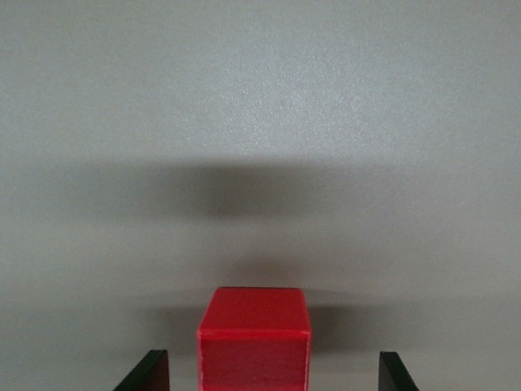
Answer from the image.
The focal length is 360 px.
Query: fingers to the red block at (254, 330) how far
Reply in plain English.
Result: From the fingertips, the distance to the red block at (254, 330) comes to 0.017 meters.
